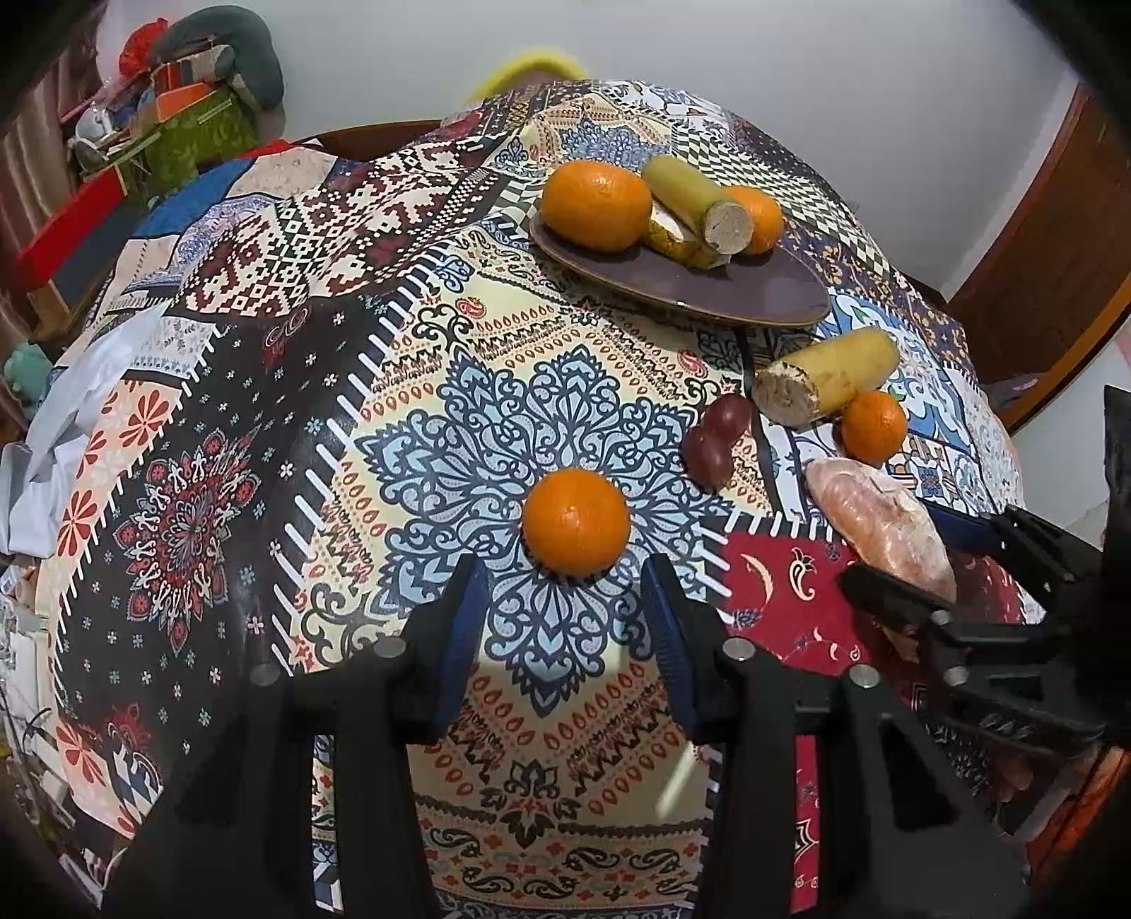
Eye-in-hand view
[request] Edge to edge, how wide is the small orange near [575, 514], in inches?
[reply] 1.3
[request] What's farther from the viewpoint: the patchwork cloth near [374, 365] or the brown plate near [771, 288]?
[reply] brown plate
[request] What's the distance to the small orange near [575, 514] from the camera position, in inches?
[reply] 4.8
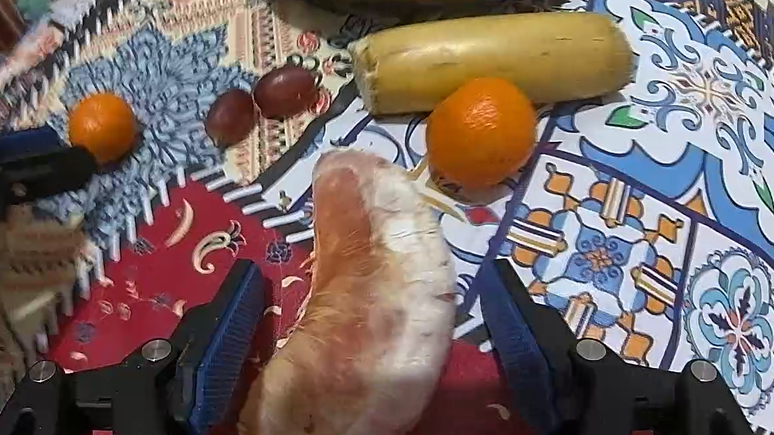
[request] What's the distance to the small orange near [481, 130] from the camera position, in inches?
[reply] 4.6
